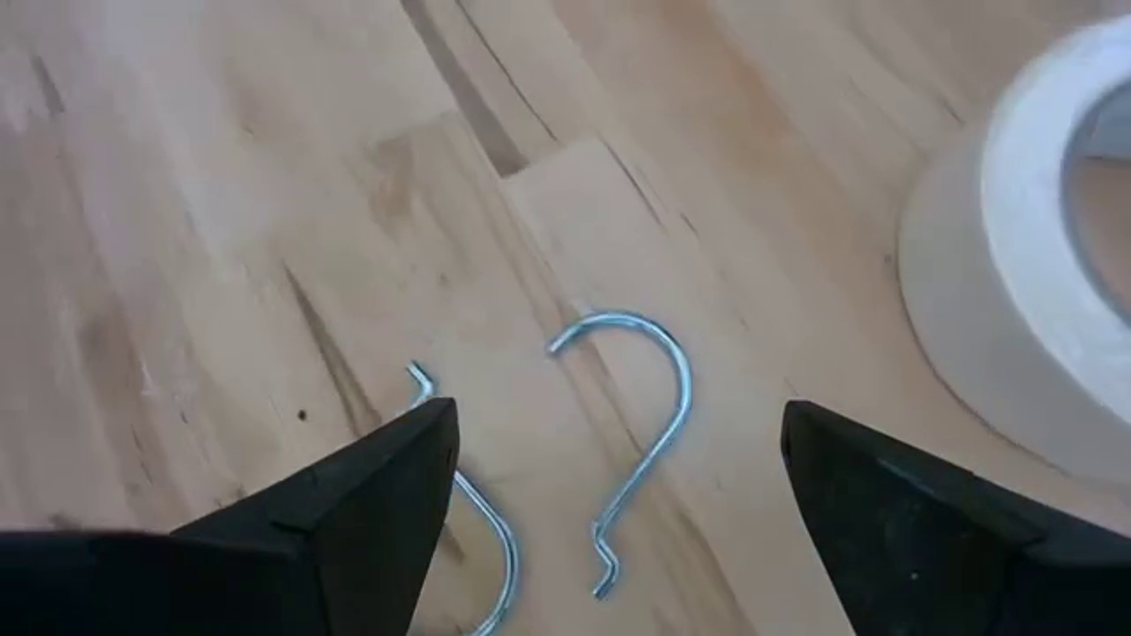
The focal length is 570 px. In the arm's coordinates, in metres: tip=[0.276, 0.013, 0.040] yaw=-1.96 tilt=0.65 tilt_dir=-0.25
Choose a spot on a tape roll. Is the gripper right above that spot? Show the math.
Tape roll: pixel (1018, 318)
Going straight down, the gripper lands at: (624, 438)
Gap right in the picture: about 0.085 m
Gap up in the picture: about 0.023 m
Picture right, in the arm's axes = (cos(yaw), sin(yaw)) = (cos(-1.96), sin(-1.96)) = (-0.379, -0.925)
Picture up, in the arm's axes = (-sin(yaw), cos(yaw)) = (0.925, -0.379)
Move = gap right * picture right + gap up * picture up = 0.085 * (-0.379, -0.925) + 0.023 * (0.925, -0.379) = (-0.011, -0.087) m
New position = tip + move = (0.276, 0.013) + (-0.011, -0.087) = (0.265, -0.074) m
Distance to move = sqrt((-0.011)^2 + (-0.087)^2) = 0.088 m
Lined up (within 0.02 m)? 0.088 >= 0.02, so no
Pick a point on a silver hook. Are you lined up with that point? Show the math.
Silver hook: pixel (607, 318)
Going straight down, the gripper lands at: (624, 438)
Gap right in the picture: about -0.004 m
Gap up in the picture: about 0.034 m
Picture right, in the arm's axes = (cos(yaw), sin(yaw)) = (cos(-1.96), sin(-1.96)) = (-0.379, -0.925)
Picture up, in the arm's axes = (-sin(yaw), cos(yaw)) = (0.925, -0.379)
Move = gap right * picture right + gap up * picture up = -0.004 * (-0.379, -0.925) + 0.034 * (0.925, -0.379) = (0.033, -0.009) m
New position = tip + move = (0.276, 0.013) + (0.033, -0.009) = (0.309, 0.004) m
Distance to move = sqrt(0.033^2 + (-0.009)^2) = 0.034 m
Lined up (within 0.02 m)? 0.034 >= 0.02, so no
